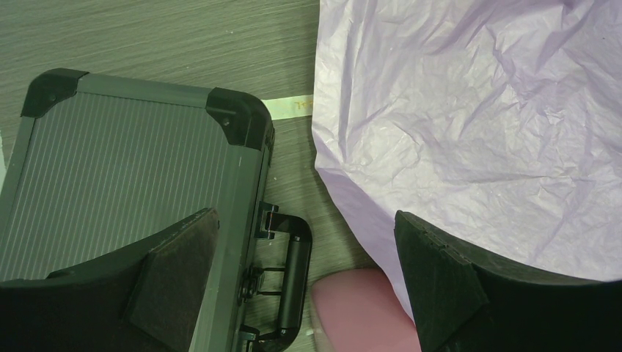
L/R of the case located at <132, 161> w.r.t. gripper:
Left
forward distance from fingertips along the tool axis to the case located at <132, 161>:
9.3 centimeters
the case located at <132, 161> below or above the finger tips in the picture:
Above
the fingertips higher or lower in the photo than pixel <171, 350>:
Higher
